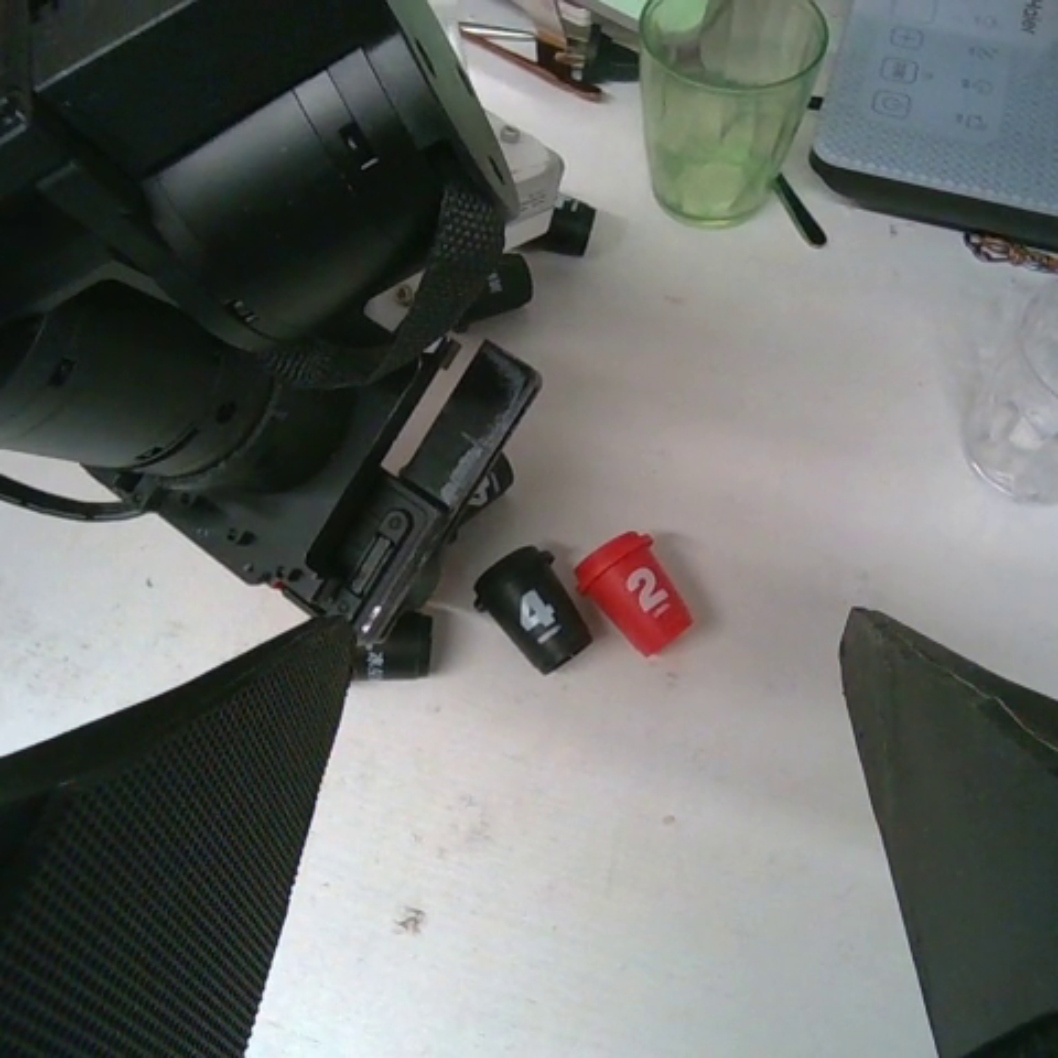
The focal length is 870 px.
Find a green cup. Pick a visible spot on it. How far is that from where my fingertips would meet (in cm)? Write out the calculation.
Where the fingertips would meet: pixel (563, 639), depth ≈ 14.9 cm
Green cup: pixel (730, 67), depth ≈ 42.5 cm
Forward = object depth - fingertip depth = 42.5 - 14.9 = 27.6 cm
Right of the fingertips ≈ 7.2 cm
Down from the fingertips ≈ -24.9 cm
Distance = √(forward² + right² + down²) = √(27.6² + 7.2² + (-24.9)²) = 37.9 cm
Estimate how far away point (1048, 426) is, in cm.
31.6
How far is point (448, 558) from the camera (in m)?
0.362
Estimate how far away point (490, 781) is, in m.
0.323
